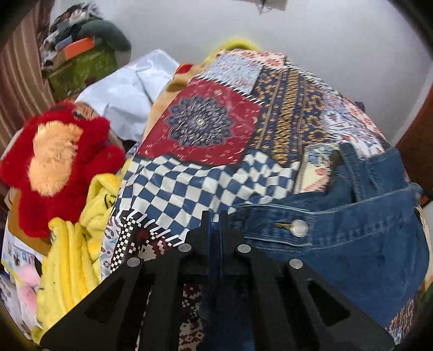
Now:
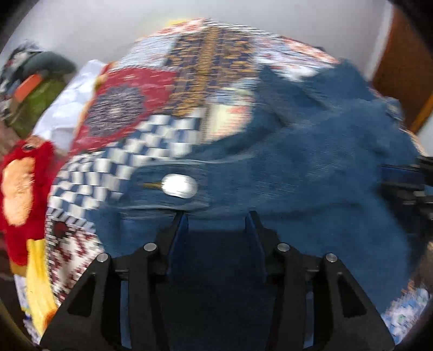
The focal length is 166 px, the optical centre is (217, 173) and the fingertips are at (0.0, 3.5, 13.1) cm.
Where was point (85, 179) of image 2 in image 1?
[178, 189]
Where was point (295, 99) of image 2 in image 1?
[362, 178]
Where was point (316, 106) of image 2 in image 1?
[371, 186]
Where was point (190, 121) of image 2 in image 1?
[290, 171]
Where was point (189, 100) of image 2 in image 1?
[279, 144]
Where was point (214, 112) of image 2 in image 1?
[307, 169]
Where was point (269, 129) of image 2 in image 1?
[345, 196]
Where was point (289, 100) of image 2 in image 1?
[359, 178]
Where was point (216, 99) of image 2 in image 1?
[310, 159]
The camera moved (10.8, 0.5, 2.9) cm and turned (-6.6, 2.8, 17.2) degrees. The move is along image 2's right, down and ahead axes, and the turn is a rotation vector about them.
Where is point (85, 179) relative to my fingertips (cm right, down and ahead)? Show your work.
Same point in image 1: (178, 189)
Lens distortion: too large to triangulate
Depth ≈ 14.5 cm
Right of the camera ≈ -15.0 cm
Down from the camera ≈ 0.6 cm
Offset = (right, down, depth) − fingertips = (-15.0, 0.6, 14.5) − (0.0, 3.5, 13.1) = (-15.0, -2.9, 1.4) cm
Would closing now pinch that exact spot? no
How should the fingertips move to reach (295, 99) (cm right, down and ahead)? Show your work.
Same point in image 1: (362, 178)
Lens distortion: too large to triangulate
Depth ≈ 13.9 cm
Right of the camera ≈ 7.7 cm
Down from the camera ≈ -7.3 cm
Offset = (right, down, depth) − fingertips = (7.7, -7.3, 13.9) − (0.0, 3.5, 13.1) = (7.7, -10.8, 0.8) cm
Would closing now pinch that exact spot? no
